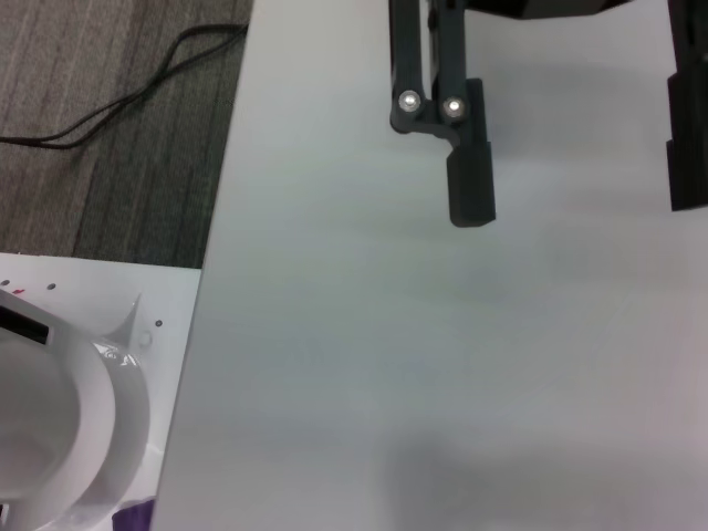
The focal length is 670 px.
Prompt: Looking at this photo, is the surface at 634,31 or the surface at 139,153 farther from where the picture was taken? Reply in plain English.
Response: That would be the surface at 139,153.

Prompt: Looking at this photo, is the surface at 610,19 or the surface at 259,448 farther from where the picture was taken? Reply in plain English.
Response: That would be the surface at 610,19.

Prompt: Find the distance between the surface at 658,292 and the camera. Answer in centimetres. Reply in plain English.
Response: Estimated at 22.4 centimeters.

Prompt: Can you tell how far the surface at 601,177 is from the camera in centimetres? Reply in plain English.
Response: Depth: 23.8 centimeters.

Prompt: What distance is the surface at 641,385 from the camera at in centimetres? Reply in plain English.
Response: About 21.5 centimeters.

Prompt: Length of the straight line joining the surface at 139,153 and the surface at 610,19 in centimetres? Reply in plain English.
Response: The distance is about 121.2 centimeters.

